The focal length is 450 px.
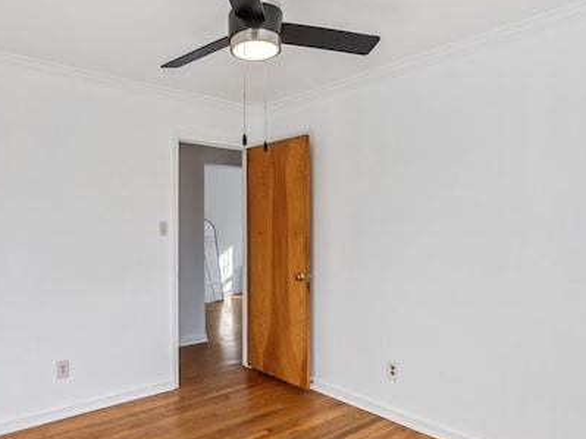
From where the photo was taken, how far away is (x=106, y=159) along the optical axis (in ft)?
10.4

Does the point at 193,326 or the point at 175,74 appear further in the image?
the point at 193,326

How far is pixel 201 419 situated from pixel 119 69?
8.10 feet

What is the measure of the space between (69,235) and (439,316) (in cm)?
249

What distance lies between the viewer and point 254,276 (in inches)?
159

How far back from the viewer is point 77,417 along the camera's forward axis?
9.70ft

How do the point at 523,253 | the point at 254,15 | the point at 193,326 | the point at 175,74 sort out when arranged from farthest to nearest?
the point at 193,326
the point at 175,74
the point at 523,253
the point at 254,15

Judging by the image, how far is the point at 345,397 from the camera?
345cm

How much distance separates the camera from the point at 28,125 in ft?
9.16

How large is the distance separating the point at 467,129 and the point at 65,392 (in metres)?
3.11

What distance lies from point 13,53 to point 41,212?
1004 mm

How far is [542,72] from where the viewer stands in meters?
2.56

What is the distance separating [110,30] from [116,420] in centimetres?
248

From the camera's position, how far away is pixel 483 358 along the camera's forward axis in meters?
2.75

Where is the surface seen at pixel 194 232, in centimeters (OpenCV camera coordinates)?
(-112, 15, 502)

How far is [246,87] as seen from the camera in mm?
3556

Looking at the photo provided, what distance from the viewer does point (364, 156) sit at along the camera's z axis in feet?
11.1

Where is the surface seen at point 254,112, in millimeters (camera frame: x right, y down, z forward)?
(-363, -972, 4134)

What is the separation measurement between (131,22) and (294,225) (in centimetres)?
191

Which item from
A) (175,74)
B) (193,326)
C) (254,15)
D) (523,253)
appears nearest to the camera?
(254,15)

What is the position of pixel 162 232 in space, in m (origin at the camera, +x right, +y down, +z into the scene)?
(-1.04, 0.11, 3.50)

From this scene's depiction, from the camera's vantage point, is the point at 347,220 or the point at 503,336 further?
the point at 347,220

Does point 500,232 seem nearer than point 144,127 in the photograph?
Yes
